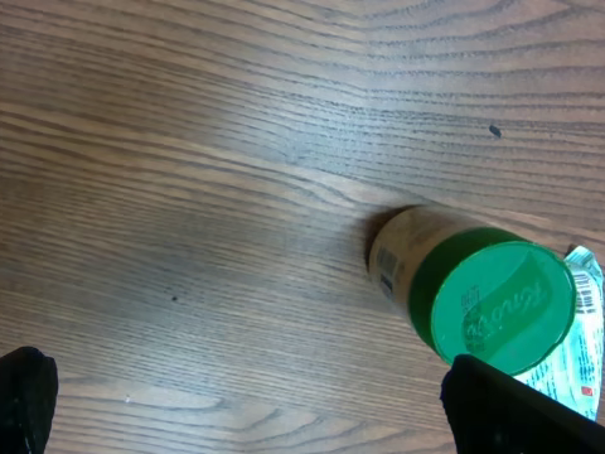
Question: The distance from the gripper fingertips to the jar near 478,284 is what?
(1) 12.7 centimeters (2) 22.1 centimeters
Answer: (1)

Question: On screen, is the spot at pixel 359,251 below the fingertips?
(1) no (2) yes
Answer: (1)

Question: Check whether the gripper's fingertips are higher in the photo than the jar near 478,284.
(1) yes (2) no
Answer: (2)

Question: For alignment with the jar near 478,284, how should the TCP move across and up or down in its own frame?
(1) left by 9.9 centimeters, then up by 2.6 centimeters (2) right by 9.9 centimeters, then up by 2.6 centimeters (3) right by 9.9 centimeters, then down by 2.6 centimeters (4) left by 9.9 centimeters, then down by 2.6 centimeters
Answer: (3)

